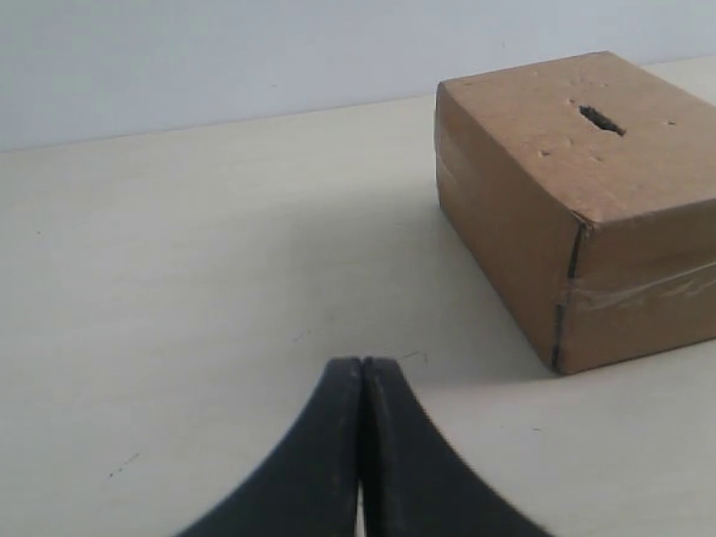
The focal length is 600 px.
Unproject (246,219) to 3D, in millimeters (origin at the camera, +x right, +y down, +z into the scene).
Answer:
(-93, -41, 497)

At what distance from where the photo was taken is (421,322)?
0.38 metres

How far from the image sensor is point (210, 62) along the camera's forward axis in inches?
24.26

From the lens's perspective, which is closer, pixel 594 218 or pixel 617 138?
pixel 594 218

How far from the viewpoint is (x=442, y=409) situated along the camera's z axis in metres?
0.33

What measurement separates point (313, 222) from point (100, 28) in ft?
1.00

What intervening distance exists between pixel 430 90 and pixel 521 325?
39.0 centimetres

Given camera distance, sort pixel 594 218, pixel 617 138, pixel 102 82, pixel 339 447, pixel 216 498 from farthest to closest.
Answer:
pixel 102 82 > pixel 617 138 > pixel 216 498 > pixel 594 218 > pixel 339 447

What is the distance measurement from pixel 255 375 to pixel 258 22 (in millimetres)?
395

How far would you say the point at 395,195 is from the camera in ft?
1.66

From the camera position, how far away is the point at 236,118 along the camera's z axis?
0.66m

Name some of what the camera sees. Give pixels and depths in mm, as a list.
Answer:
- box [608, 233]: 268 mm

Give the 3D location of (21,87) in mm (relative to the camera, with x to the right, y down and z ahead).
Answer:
(-340, -184, 607)

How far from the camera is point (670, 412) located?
0.31 meters

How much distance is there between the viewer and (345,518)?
68mm

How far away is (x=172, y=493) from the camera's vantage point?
0.991ft

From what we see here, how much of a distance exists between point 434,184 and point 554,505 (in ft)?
0.98

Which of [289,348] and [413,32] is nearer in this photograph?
[289,348]
